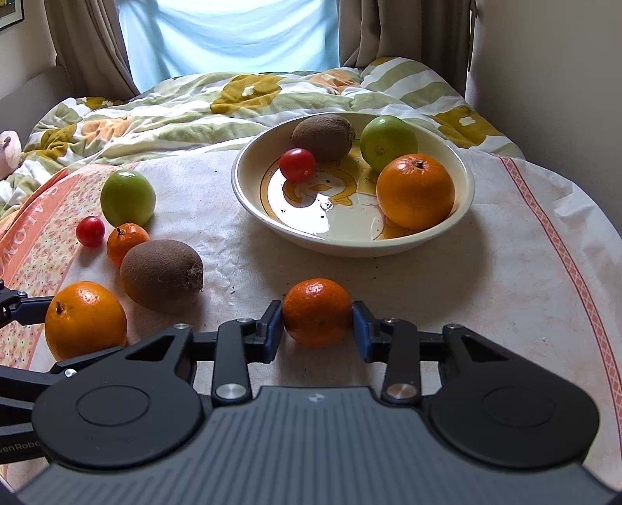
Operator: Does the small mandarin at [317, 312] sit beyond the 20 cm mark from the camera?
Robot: No
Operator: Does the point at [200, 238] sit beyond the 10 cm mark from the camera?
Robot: Yes
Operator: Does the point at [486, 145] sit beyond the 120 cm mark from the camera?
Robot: No
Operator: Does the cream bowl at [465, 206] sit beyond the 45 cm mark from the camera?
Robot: No
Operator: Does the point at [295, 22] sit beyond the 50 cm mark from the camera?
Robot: Yes
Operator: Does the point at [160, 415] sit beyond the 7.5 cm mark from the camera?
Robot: No
